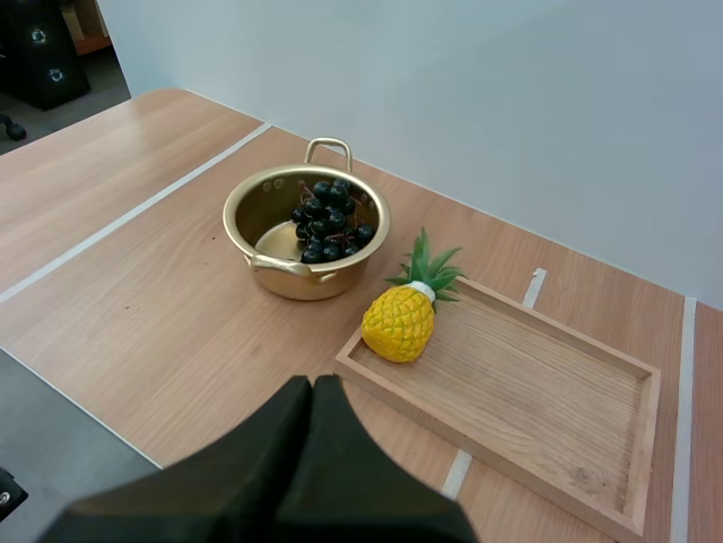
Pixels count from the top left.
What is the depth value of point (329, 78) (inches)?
Approximately 22.5 inches
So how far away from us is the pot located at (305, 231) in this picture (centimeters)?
Approximately 46.7 centimeters
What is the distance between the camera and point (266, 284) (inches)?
Approximately 17.3 inches
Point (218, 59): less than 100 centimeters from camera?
Yes
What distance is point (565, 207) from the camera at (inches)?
Approximately 20.4 inches
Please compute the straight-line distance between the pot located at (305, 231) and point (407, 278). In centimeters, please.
Approximately 12.4 centimeters
